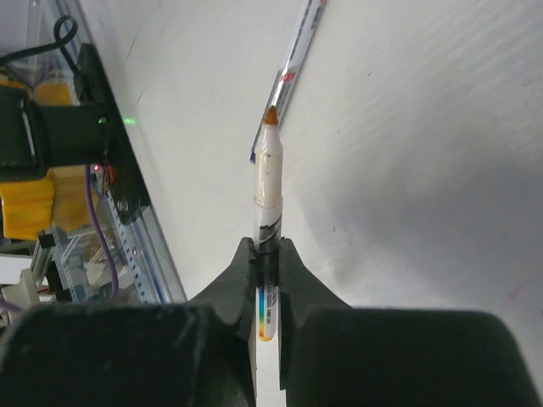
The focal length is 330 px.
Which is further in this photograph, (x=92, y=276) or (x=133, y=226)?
(x=92, y=276)

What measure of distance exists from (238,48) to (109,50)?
20.5 centimetres

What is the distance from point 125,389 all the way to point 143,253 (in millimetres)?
354

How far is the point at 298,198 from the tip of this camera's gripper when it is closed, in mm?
45

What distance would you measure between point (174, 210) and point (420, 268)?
0.212 meters

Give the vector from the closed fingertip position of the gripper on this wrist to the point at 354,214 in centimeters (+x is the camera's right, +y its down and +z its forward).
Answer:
(4.1, -1.4, 1.2)

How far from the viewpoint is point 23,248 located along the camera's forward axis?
2.152 m

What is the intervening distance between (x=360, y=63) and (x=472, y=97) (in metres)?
0.049

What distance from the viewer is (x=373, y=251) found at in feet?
0.517

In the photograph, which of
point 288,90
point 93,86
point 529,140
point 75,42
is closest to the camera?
point 529,140

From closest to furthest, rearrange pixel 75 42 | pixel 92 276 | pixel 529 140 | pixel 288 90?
pixel 529 140 → pixel 288 90 → pixel 75 42 → pixel 92 276

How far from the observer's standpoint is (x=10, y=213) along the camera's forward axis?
58.5 centimetres

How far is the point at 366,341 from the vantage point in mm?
33

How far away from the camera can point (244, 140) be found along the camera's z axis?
208 mm

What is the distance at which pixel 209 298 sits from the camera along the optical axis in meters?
0.081

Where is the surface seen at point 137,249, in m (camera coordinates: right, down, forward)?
(-0.151, 0.049, 0.366)

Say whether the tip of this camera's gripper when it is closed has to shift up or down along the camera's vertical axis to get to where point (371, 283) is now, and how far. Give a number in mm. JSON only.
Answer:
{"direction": "down", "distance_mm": 20}

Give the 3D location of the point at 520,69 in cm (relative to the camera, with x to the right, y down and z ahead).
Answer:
(8.1, -4.5, 10.7)

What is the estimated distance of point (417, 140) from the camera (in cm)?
13.4

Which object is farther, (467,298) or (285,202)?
(285,202)

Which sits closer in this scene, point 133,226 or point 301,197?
point 301,197

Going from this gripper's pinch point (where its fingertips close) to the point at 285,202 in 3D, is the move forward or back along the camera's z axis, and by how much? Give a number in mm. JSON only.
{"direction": "forward", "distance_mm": 43}

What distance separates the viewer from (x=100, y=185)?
0.404m

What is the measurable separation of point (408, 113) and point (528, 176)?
4.8 centimetres

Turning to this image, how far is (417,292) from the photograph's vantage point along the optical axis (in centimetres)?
14.6

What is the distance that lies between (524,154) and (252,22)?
15.0 centimetres

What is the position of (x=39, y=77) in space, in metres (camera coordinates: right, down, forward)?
(-0.395, -0.217, 0.553)
